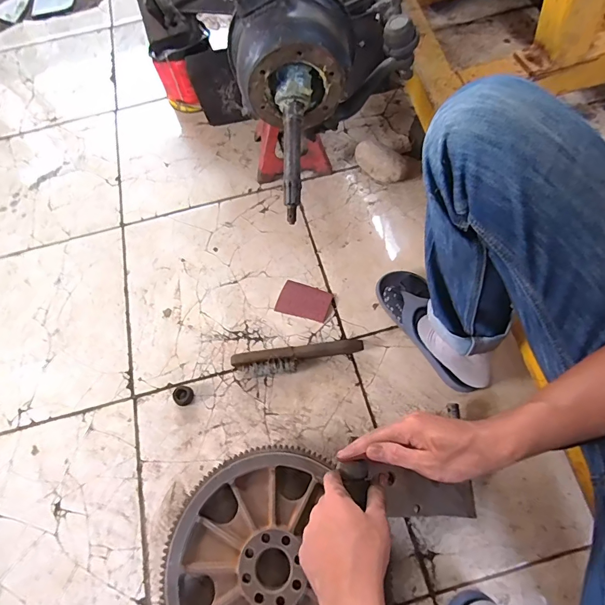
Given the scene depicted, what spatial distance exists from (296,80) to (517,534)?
73.9cm

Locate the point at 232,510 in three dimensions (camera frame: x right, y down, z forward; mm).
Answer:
(-107, 320, 598)

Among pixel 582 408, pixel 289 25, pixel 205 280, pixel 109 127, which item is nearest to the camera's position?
pixel 582 408

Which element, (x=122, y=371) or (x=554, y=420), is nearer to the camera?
(x=554, y=420)

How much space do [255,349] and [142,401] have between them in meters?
0.222

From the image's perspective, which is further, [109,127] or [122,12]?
[122,12]

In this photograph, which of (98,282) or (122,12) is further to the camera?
(122,12)

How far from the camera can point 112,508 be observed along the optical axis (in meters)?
0.635

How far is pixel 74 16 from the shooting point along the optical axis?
123.1 cm

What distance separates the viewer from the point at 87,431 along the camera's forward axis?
0.686 metres

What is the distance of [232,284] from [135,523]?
17.56 inches

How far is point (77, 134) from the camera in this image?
1.027 m

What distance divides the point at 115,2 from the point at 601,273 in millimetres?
1577

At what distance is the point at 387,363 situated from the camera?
2.325 feet

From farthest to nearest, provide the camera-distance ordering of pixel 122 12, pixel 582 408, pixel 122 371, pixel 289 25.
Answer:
pixel 122 12, pixel 122 371, pixel 289 25, pixel 582 408

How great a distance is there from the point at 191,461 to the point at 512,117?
0.649 m

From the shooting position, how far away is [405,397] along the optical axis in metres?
0.678

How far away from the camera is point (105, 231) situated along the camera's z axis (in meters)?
0.875

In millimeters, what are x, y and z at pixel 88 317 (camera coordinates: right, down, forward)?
(-428, 31, 779)

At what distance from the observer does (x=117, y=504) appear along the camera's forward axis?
637 millimetres

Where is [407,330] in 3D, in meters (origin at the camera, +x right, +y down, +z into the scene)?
(0.188, 0.051, 0.697)

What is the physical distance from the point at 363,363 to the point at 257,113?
45.8cm

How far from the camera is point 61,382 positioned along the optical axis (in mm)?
724
